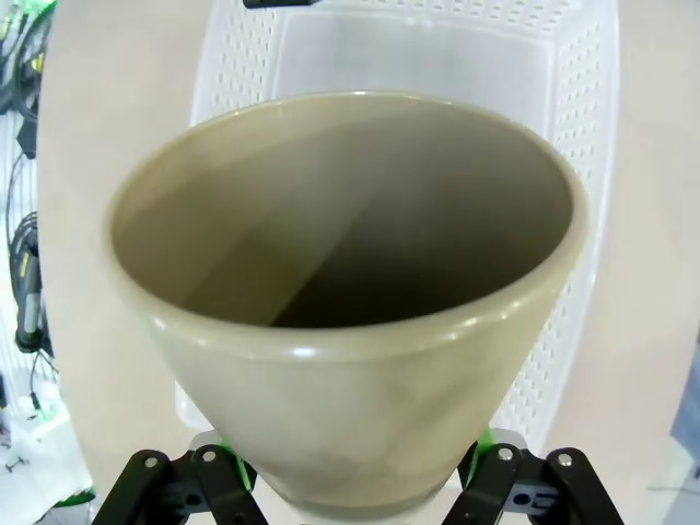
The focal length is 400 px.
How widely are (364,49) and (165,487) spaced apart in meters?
0.255

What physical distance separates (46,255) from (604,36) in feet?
1.525

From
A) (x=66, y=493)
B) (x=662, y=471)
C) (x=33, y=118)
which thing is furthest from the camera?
(x=66, y=493)

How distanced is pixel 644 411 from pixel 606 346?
0.257 ft

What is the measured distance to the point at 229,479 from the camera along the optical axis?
8.8 centimetres

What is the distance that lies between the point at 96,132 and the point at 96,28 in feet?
0.342

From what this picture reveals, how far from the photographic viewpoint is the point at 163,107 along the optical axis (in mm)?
257

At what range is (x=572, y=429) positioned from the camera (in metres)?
0.256

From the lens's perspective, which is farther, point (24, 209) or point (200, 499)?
point (24, 209)

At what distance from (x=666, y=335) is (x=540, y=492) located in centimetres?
23.5

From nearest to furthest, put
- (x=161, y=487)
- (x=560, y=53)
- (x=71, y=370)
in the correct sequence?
(x=161, y=487)
(x=560, y=53)
(x=71, y=370)

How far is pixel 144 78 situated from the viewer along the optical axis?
0.254 metres

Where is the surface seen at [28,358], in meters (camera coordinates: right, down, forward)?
(-0.578, 0.140, 0.529)

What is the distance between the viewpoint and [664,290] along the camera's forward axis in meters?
0.224

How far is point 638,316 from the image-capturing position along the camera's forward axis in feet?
0.760

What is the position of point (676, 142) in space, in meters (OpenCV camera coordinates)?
(0.230, -0.097, 0.201)

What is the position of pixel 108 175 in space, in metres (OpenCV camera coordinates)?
(-0.201, -0.086, 0.276)

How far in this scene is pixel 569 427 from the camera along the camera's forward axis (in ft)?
0.841

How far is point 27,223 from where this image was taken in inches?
17.54

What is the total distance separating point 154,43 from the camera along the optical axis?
0.247 meters

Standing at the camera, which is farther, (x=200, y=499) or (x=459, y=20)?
(x=459, y=20)

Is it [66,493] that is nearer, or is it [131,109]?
[131,109]

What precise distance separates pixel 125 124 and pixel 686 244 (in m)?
0.439
